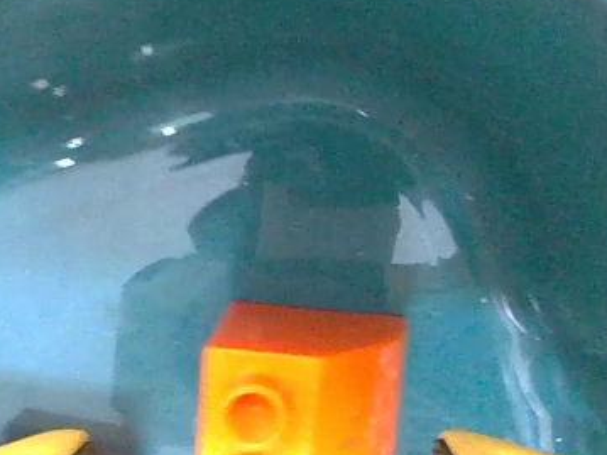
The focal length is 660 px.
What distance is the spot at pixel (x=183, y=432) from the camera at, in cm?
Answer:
Maybe 12.2 cm.
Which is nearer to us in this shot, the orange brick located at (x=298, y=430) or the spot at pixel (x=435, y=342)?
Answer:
The orange brick located at (x=298, y=430) sits closer.
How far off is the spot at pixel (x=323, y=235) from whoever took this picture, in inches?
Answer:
Depth: 4.6 in.
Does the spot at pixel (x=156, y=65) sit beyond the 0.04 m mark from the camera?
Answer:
Yes.
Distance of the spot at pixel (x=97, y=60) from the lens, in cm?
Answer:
Around 8.4 cm.
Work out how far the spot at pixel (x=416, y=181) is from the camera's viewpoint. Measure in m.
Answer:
Close to 0.113 m.
